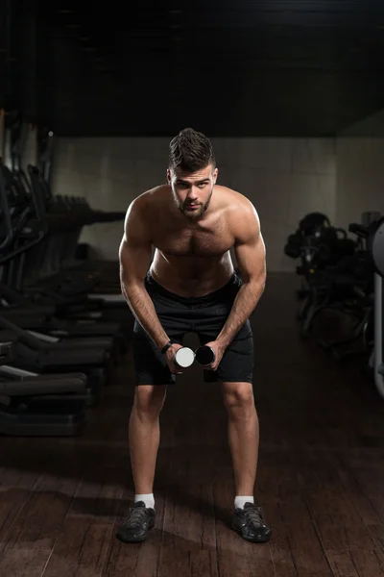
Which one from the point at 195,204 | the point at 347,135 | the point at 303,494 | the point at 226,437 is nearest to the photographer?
the point at 195,204

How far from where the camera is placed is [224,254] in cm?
264

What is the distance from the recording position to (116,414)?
13.5 ft

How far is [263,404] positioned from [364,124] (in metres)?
8.54

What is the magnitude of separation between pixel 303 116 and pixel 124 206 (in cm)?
391

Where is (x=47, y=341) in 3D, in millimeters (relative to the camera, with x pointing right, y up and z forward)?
(-826, -304, 4906)

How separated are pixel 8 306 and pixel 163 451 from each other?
2.28 metres

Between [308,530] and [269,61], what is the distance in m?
5.26

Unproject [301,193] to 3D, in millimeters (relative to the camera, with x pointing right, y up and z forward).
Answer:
(1798, 1546, 14039)

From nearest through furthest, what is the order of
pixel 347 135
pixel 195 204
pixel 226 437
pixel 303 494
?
1. pixel 195 204
2. pixel 303 494
3. pixel 226 437
4. pixel 347 135

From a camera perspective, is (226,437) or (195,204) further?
(226,437)

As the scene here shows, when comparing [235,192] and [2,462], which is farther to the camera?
[2,462]

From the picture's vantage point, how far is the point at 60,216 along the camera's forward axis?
576 cm

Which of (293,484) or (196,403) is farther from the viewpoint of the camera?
(196,403)

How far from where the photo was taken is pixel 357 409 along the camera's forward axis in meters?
4.28

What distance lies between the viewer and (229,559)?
7.91 feet

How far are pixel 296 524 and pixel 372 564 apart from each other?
14.1 inches

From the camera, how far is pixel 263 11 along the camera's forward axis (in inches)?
211

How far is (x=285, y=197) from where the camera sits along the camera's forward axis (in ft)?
46.0

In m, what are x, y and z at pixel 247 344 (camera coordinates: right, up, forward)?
(0.17, -0.17, 2.63)

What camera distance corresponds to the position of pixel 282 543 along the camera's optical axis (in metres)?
2.53

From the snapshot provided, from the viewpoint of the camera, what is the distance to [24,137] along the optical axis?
28.5 feet

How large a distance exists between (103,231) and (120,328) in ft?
25.7
